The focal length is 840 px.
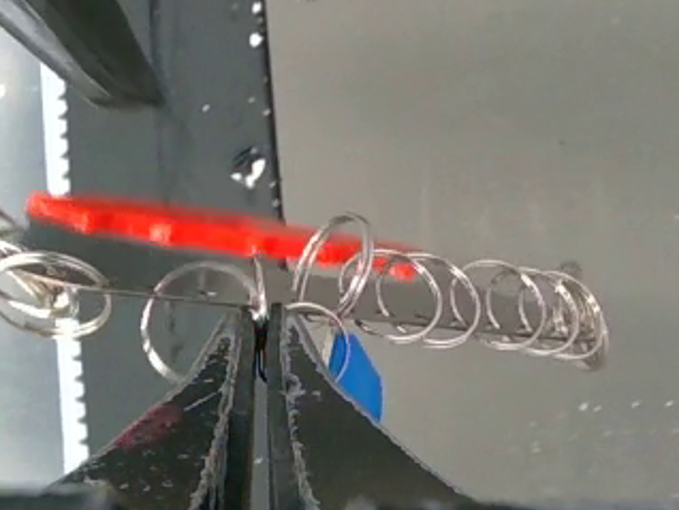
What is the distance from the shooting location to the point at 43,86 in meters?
0.449

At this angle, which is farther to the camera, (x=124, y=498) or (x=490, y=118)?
(x=490, y=118)

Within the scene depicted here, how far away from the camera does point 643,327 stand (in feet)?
1.267

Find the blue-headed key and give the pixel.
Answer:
[351, 363]

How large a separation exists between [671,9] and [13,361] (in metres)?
0.377

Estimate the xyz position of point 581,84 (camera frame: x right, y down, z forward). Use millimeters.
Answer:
(112, -80, 393)

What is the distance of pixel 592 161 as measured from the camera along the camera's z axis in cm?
39.2

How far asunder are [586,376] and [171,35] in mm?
267

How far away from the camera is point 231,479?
80 millimetres

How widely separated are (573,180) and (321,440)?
0.326m

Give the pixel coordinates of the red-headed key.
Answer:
[182, 222]

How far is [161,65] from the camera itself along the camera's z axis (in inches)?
17.09

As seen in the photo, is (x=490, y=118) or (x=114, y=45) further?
(x=490, y=118)

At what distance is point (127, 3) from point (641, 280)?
0.966ft

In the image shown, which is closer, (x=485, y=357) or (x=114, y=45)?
(x=114, y=45)

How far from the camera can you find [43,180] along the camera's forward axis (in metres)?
0.448

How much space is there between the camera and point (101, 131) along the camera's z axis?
439mm

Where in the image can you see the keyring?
[490,306]

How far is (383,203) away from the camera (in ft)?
1.352

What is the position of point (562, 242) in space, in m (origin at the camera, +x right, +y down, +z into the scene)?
(0.103, -0.006, 0.394)
